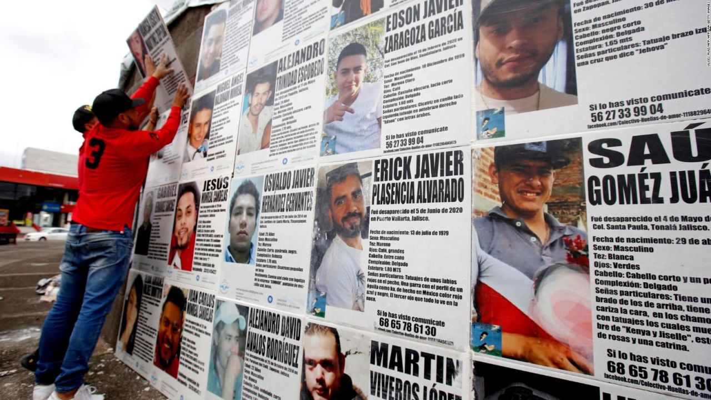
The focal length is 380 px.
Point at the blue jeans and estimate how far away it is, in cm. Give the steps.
Pixel: (81, 303)
Edge pixels: (56, 389), (106, 230)
Size in pixels = √((106 - 56)² + (389 - 230)²) = 167 px
Real size ≈ 84.6 cm
Depth = focal length × real size / size in pixels = 380 × 84.6 / 167 = 192.5 cm
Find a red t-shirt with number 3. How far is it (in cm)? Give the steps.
Pixel: (117, 169)
Edge pixels: (88, 225), (159, 81)
Size in pixels = √((159 - 88)² + (225 - 81)²) = 161 px
Real size ≈ 86.6 cm
Depth = focal length × real size / size in pixels = 380 × 86.6 / 161 = 204.4 cm
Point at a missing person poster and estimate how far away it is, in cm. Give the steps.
Pixel: (394, 245)
Edge pixels: (394, 156), (395, 334)
Size in pixels = √((395 - 394)² + (334 - 156)²) = 178 px
Real size ≈ 59.7 cm
Depth = focal length × real size / size in pixels = 380 × 59.7 / 178 = 127.4 cm
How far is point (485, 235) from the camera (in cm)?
110.6
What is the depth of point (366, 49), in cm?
150.2
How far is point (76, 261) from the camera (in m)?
1.957
